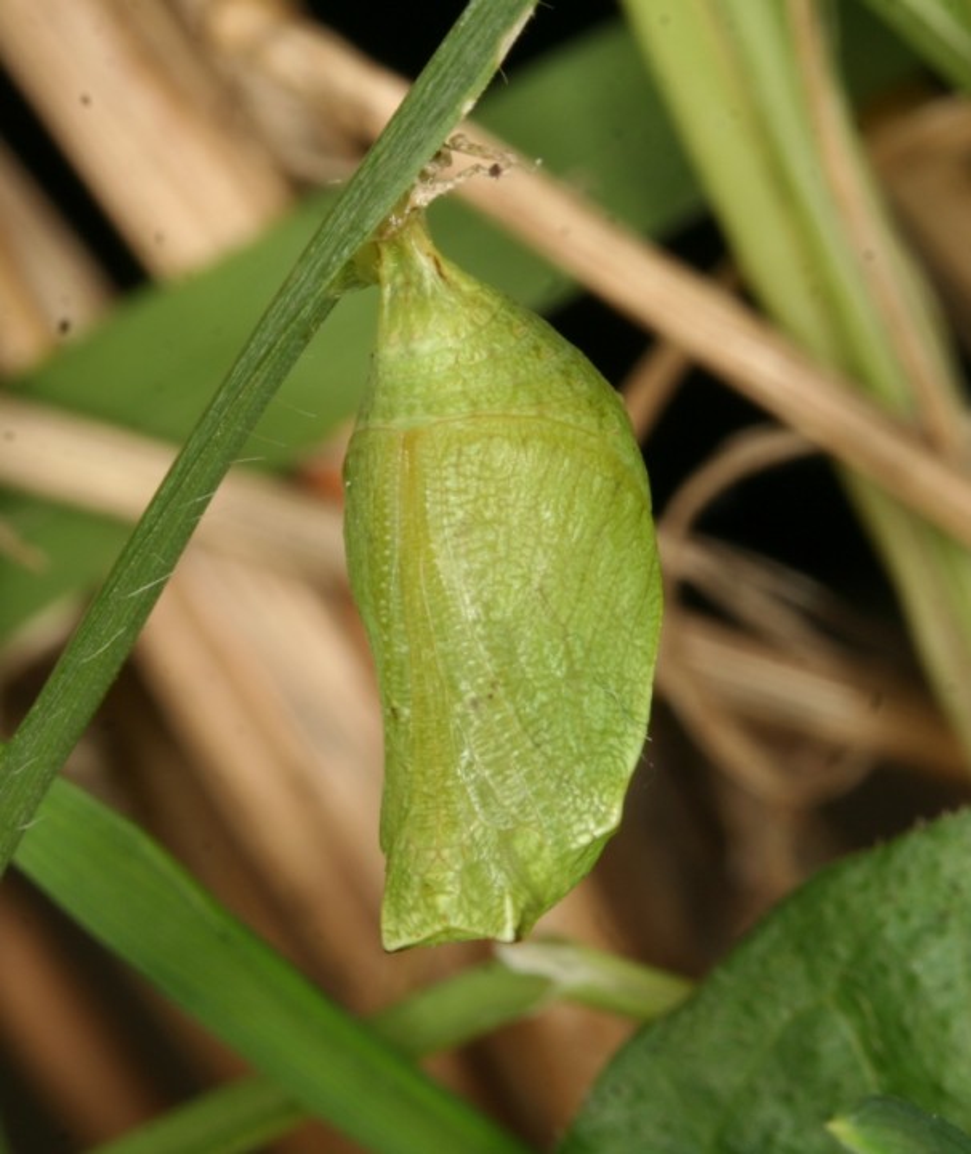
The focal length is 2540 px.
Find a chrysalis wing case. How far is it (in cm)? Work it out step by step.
Pixel: (492, 598)
Endpoints: (415, 213), (511, 938)
Span in pixels = √((511 - 415)² + (938 - 213)²) = 731 px
Actual span ≈ 1.6 cm
Distance from the camera = focal length · actual span / span in pixels = 2540 · 1.6 / 731 = 5.6 cm
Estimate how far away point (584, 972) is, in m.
0.07
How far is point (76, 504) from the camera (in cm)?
7.6
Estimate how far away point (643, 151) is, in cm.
7.6
